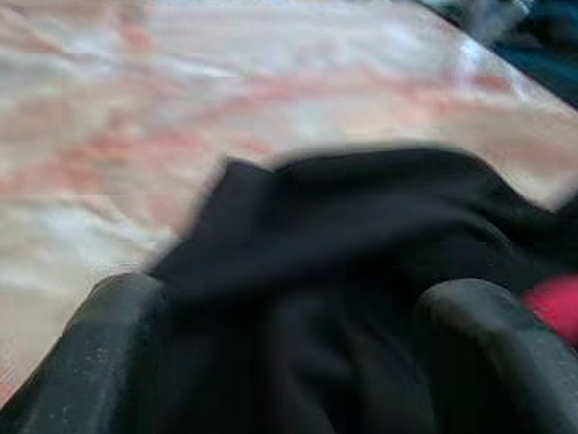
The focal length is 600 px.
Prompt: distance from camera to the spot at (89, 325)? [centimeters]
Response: ~7.3 centimeters

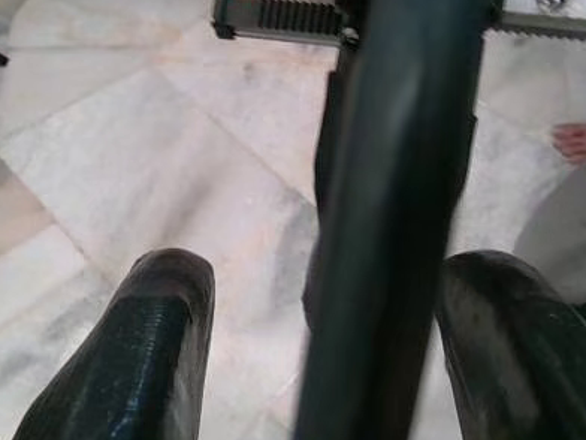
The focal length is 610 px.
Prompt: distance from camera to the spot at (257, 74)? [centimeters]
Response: ~109.0 centimeters

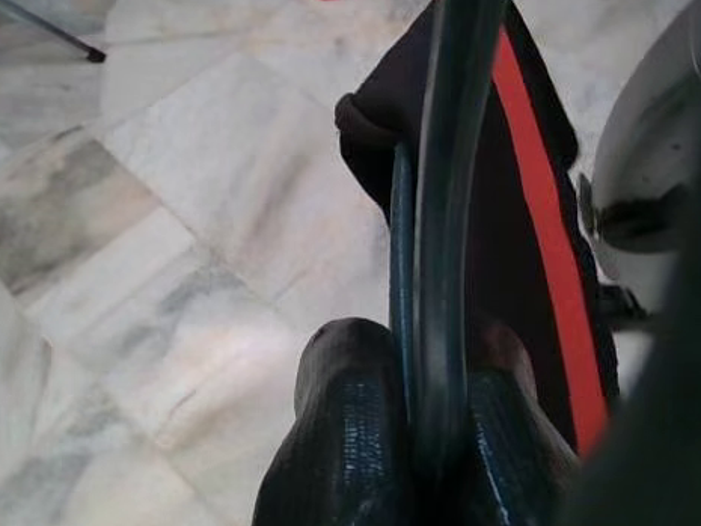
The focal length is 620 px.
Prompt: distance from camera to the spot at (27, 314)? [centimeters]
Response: ~105.5 centimeters

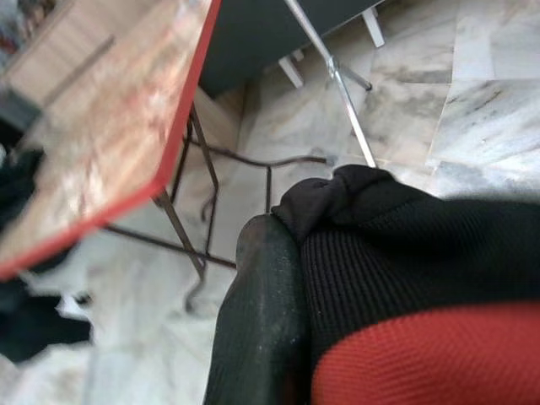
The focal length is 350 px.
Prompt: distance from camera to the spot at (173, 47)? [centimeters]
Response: ~55.7 centimeters

